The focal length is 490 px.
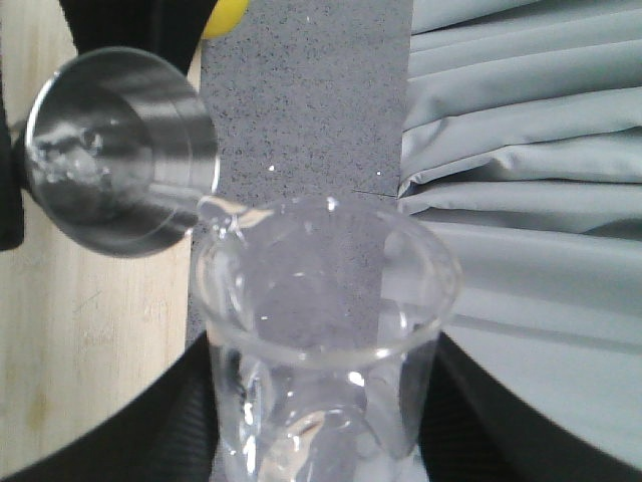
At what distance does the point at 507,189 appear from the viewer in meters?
0.53

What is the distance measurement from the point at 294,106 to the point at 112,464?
16.61 inches

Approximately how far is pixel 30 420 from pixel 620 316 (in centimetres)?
52.0

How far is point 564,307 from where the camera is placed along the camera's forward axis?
1.761 ft

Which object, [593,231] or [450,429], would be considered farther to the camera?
[593,231]

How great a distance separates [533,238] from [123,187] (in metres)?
0.47

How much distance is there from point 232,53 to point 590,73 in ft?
1.14

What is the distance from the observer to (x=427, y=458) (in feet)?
0.34

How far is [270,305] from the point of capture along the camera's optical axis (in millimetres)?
109

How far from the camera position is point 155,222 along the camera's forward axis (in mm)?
128

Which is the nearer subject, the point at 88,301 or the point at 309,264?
the point at 309,264

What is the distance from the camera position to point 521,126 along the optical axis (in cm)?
51.8

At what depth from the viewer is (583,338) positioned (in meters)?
0.54

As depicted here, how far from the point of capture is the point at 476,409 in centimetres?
8.0

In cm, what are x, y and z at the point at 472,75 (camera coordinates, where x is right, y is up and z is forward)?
(16.7, 17.4, 55.5)

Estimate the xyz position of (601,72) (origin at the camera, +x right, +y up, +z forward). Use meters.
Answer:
(0.268, 0.153, 0.480)

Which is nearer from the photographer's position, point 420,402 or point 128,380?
point 420,402
